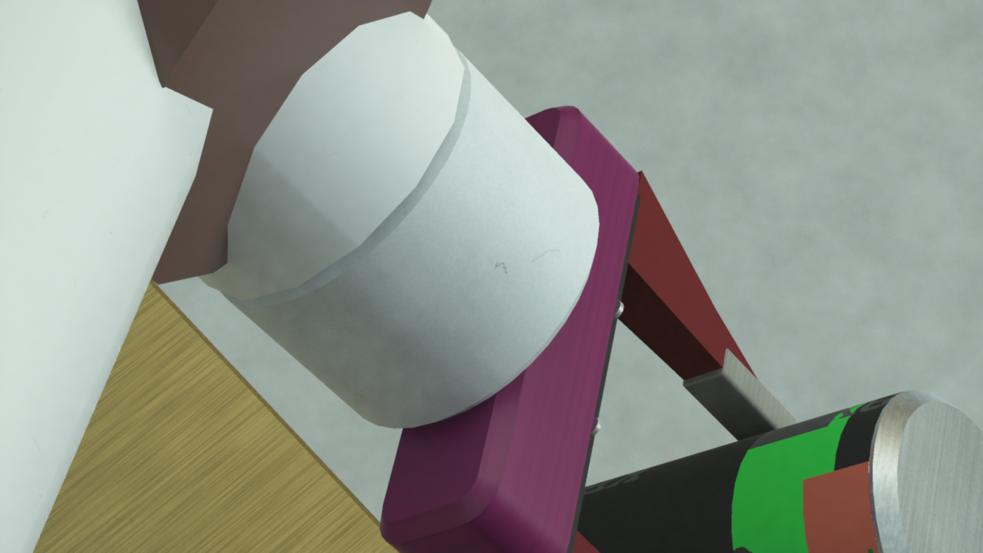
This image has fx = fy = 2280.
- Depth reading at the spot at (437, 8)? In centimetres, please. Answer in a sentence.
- The distance from the camera to the spot at (437, 8) comes out to 177.7 centimetres.
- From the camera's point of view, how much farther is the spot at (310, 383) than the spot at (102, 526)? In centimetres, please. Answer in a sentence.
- Depth-wise, the spot at (310, 383) exceeds the spot at (102, 526) by 84.8 centimetres.
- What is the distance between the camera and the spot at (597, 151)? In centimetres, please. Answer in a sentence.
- In this image, the depth of the spot at (597, 151) is roughly 53.2 centimetres.
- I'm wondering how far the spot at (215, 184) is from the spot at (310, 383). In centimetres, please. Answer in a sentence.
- The distance separating the spot at (310, 383) and the spot at (215, 184) is roughly 121.8 centimetres.
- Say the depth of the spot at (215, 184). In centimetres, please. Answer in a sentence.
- The estimated depth of the spot at (215, 184) from the camera is 42.6 centimetres.
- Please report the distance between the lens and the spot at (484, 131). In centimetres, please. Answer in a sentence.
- The spot at (484, 131) sits 46.2 centimetres from the camera.
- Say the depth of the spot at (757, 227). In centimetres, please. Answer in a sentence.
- The spot at (757, 227) has a depth from the camera of 169.4 centimetres.
